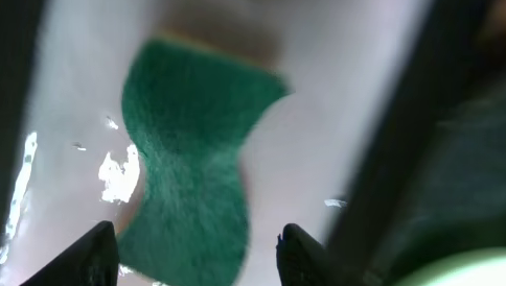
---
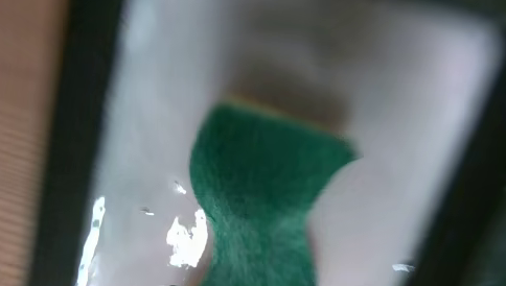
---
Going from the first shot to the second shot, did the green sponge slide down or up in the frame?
down
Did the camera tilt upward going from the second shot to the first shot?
no
